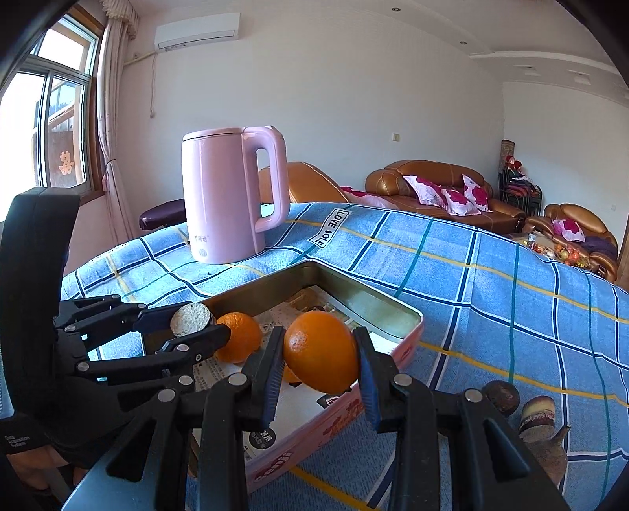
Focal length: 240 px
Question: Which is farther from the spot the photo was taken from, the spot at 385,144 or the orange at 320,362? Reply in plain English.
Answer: Between the spot at 385,144 and the orange at 320,362, the one lying at greater depth is the spot at 385,144.

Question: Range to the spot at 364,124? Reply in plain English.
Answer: The depth at the spot at 364,124 is 2.15 meters.

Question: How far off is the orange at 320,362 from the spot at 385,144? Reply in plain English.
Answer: Straight-line distance, the spot at 385,144 to the orange at 320,362: 2.74 meters.

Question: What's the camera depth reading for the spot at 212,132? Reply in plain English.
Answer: The depth of the spot at 212,132 is 0.28 meters.

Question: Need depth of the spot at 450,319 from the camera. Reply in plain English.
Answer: From the viewpoint of this photo, the spot at 450,319 is 0.23 meters away.

